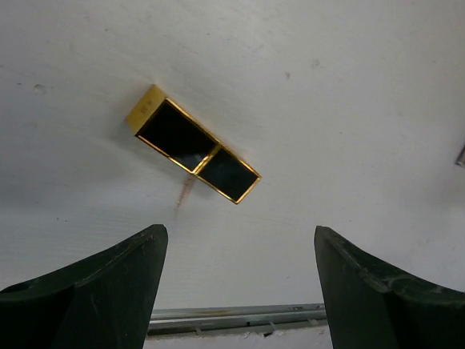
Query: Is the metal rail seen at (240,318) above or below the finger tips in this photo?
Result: Below.
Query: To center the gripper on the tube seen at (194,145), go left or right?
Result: Left.
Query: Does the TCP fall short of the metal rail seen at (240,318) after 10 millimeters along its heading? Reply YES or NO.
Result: YES.
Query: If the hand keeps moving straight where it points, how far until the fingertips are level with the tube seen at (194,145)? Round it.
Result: 4 centimeters.
